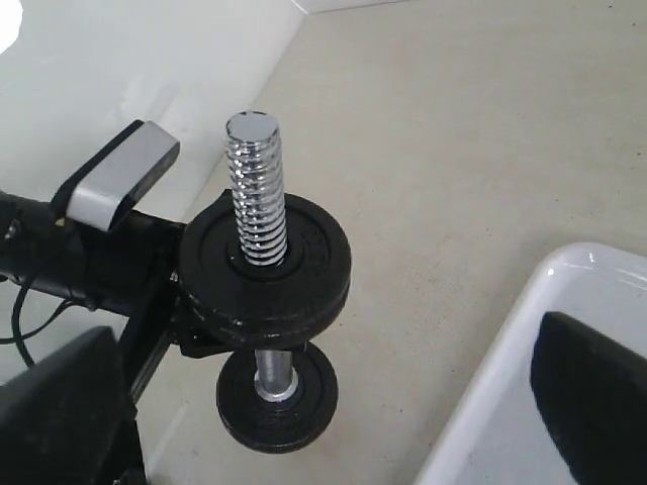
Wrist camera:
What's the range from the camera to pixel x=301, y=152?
Relative to the camera, pixel x=301, y=152 sits at a depth of 0.711m.
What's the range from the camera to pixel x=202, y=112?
Relative to the camera, pixel x=202, y=112 sits at a depth of 0.858m.
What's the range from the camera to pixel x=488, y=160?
Relative to the camera, pixel x=488, y=160 sits at a depth of 0.438m.
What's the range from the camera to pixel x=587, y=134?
Relative to the camera, pixel x=587, y=134 sits at a depth of 0.377m.
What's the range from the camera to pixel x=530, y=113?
Relative to the camera, pixel x=530, y=113 sits at a depth of 0.430m.
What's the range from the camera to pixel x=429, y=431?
Relative to the camera, pixel x=429, y=431 sits at a depth of 0.357m.
